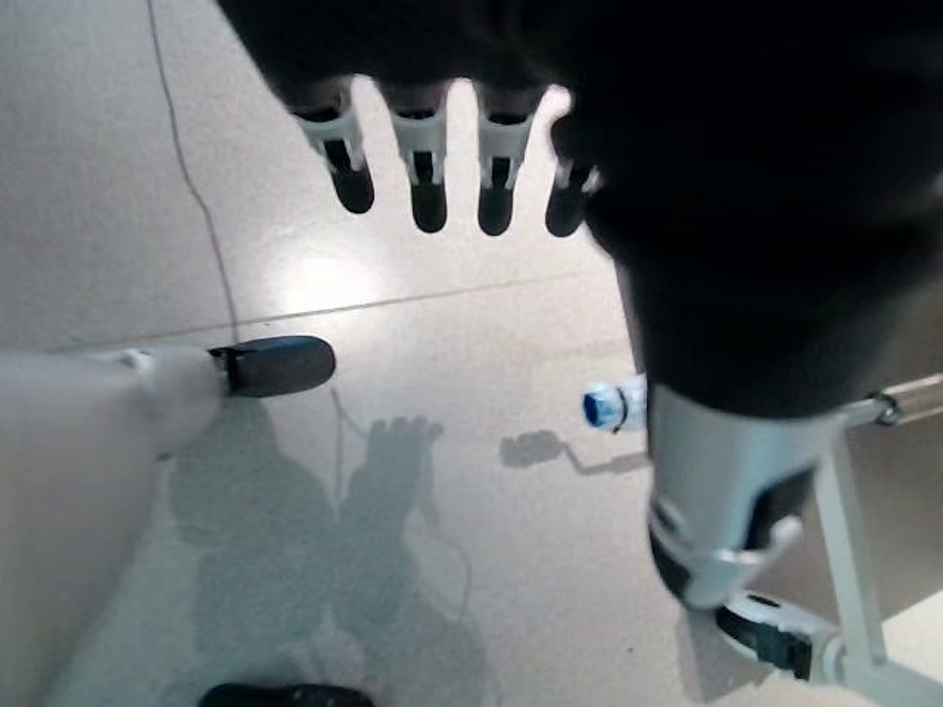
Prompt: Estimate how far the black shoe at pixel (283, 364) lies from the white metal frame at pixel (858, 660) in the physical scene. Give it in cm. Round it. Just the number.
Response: 75

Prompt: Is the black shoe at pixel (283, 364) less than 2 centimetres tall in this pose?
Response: no

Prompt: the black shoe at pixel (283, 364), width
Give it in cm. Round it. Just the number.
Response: 7

